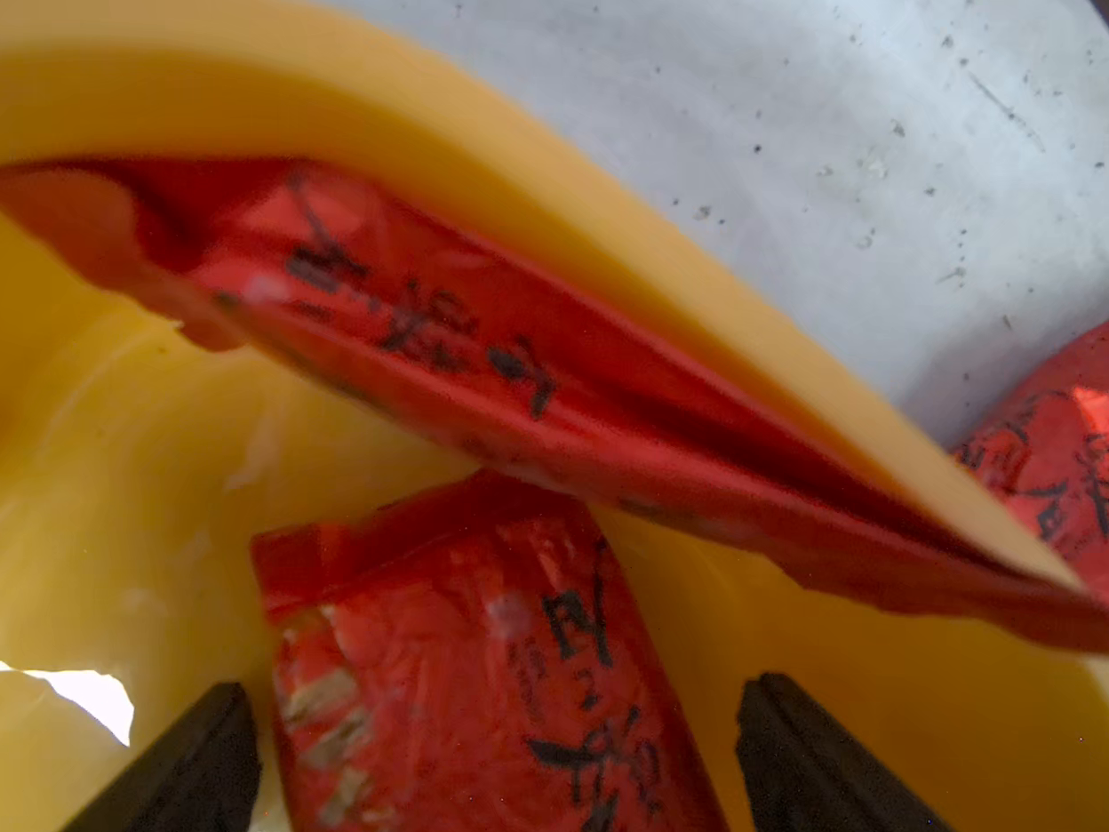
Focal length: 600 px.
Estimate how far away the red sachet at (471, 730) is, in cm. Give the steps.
Physical size ≈ 5.6 cm
Edge pixels: (283, 782), (665, 677)
Apparent size = √((665 - 283)² + (782 - 677)²) = 396 px
Distance from the camera = focal length × physical size / apparent size = 600 × 5.6 / 396 = 8.5 cm
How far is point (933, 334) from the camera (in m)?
0.143
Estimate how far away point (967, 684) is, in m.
0.079
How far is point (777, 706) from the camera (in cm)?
8.8
